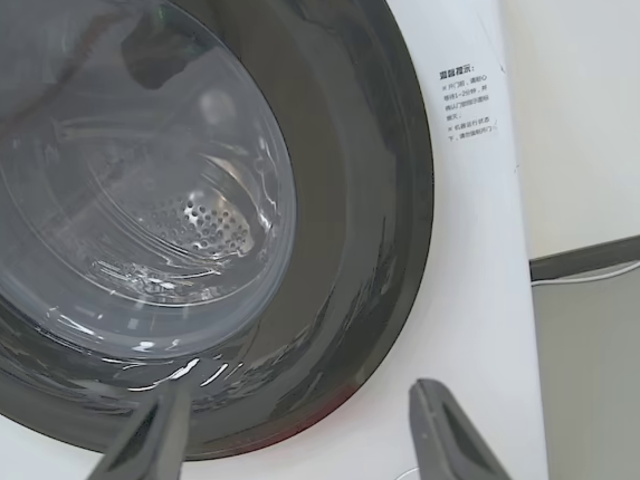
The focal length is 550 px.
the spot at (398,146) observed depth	34.5 centimeters.
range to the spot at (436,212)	38.7 centimeters.
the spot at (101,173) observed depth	43.5 centimeters.
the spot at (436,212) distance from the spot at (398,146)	6.5 centimeters.
